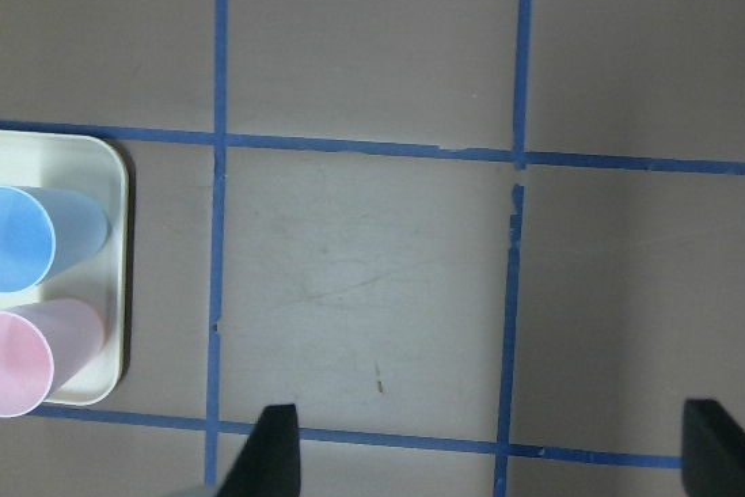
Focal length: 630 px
Q: After going 0.1 m forward, am I still short of the cup at [52, 227]?
A: yes
Q: Please say if the cup at [52, 227] is on the left or right of the tool.
A: left
